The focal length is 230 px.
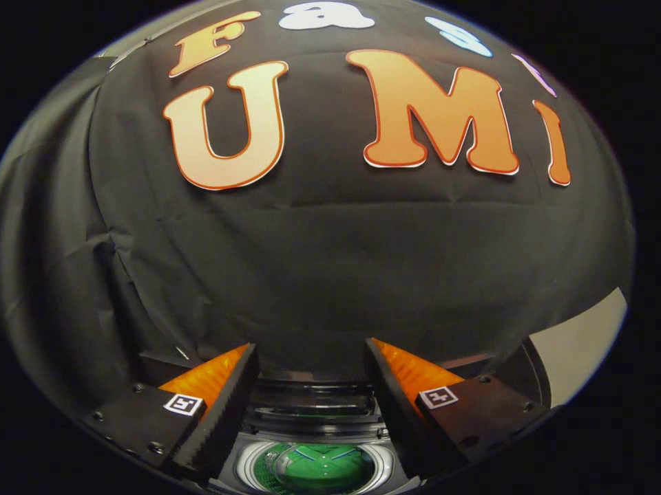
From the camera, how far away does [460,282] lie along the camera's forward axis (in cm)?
46.6

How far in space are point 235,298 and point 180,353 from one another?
1.205 feet

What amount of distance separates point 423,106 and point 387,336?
2.036 ft

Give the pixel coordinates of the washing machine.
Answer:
(314,412)

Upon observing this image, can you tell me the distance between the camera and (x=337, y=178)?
0.397m

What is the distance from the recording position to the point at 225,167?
1.321ft

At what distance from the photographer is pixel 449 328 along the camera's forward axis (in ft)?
1.726

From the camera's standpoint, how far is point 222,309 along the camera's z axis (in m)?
0.585

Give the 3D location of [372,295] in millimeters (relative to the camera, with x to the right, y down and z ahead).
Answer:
(96, 124, 499)

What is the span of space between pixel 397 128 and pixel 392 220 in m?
0.203

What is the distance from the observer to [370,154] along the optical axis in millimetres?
370

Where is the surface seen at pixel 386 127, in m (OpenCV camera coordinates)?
(0.106, -0.247, 0.343)

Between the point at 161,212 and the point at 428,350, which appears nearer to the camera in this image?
the point at 161,212

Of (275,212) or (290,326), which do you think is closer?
(275,212)

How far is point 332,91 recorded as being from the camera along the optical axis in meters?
0.321

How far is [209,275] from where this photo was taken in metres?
0.538

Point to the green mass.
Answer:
[314,468]

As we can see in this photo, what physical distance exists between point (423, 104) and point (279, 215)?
15.35 inches
